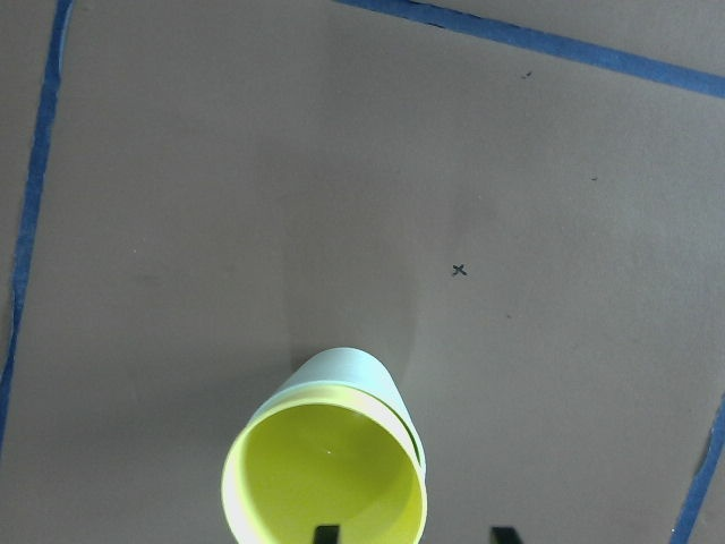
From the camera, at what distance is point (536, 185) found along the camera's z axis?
0.910 ft

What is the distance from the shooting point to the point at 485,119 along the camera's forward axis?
0.897 feet

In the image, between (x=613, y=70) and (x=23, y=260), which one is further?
(x=23, y=260)

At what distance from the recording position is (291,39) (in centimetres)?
27.1

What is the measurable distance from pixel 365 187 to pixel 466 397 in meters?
0.13

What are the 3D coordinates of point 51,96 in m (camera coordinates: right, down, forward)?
(-0.167, -0.092, 0.278)

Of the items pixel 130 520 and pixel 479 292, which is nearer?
pixel 479 292

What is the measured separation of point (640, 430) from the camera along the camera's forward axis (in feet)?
0.97

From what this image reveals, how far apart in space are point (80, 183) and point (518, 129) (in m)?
0.24

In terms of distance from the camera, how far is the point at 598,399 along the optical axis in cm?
29.3

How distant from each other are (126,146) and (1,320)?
123 millimetres

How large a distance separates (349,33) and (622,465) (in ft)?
0.92

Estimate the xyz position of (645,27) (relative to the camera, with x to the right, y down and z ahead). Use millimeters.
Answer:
(143, -123, 265)

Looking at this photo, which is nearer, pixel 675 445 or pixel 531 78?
pixel 531 78

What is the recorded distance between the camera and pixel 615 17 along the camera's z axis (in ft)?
0.87

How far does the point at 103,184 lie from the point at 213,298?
8.5 cm

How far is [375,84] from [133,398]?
221mm

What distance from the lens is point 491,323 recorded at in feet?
0.95

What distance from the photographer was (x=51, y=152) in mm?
282

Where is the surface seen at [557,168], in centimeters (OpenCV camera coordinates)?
(10.2, -5.4, 27.6)

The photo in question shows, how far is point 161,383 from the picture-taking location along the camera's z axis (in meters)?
0.30
